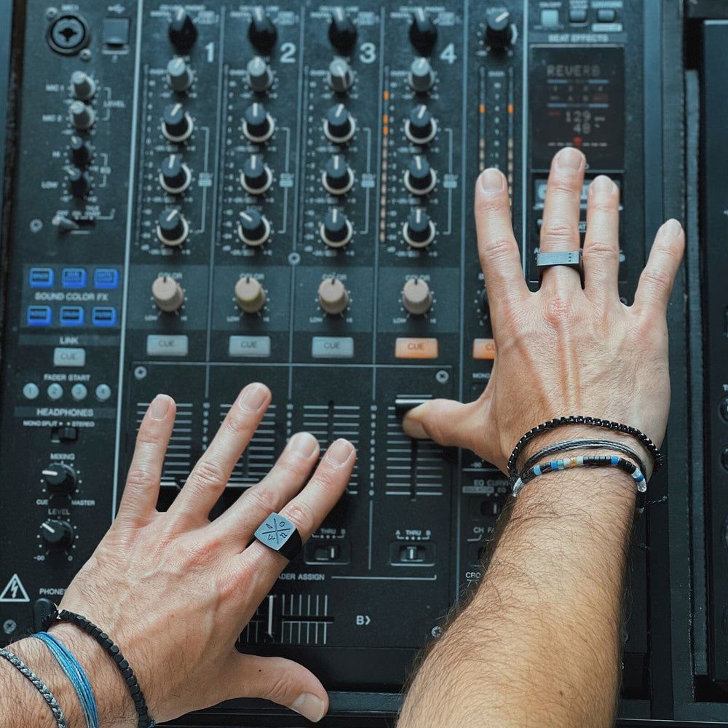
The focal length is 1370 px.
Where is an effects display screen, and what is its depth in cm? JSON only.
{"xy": [577, 104], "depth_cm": 71.3}
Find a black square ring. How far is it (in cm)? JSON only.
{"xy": [279, 536], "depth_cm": 63.1}
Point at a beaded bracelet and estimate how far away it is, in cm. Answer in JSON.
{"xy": [582, 421], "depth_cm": 61.1}
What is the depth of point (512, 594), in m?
0.578
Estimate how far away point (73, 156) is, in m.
0.711
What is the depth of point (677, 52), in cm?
71.9
